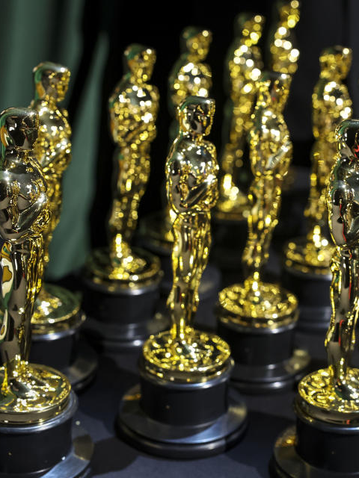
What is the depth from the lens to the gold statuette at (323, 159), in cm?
186.1
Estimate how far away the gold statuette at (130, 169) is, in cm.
177.1
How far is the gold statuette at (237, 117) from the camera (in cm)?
198.1
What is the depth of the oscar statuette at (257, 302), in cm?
172.6
